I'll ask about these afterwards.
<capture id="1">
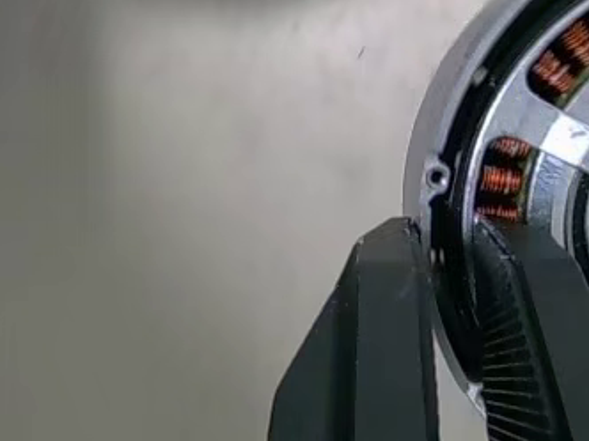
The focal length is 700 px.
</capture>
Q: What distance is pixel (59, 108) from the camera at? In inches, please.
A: From the viewpoint of this photo, pixel (59, 108) is 6.1 inches away.
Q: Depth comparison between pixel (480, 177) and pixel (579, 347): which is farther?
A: Between pixel (480, 177) and pixel (579, 347), the one lying at greater depth is pixel (480, 177).
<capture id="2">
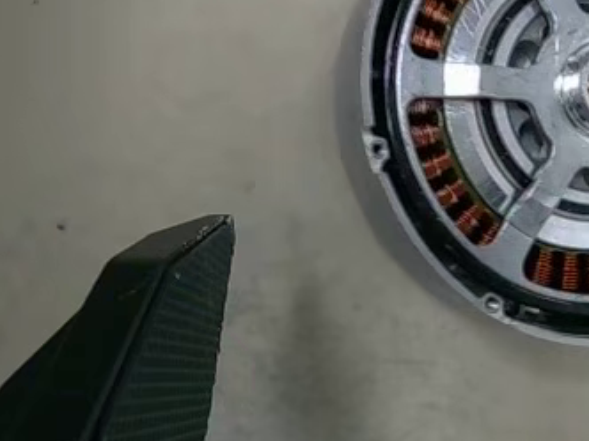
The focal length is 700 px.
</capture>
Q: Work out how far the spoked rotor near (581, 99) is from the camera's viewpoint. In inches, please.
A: In this image, the depth of the spoked rotor near (581, 99) is roughly 5.0 inches.
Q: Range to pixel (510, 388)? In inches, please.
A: From the lens, pixel (510, 388) is about 5.8 inches away.
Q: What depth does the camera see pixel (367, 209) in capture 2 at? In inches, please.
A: Pixel (367, 209) in capture 2 appears at a camera distance of 5.5 inches.
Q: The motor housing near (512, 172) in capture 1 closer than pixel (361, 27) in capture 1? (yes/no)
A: Yes
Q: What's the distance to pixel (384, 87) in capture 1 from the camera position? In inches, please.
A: The depth of pixel (384, 87) in capture 1 is 5.7 inches.
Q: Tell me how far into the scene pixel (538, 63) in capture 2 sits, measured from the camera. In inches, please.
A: The camera sees pixel (538, 63) in capture 2 at a depth of 5.1 inches.
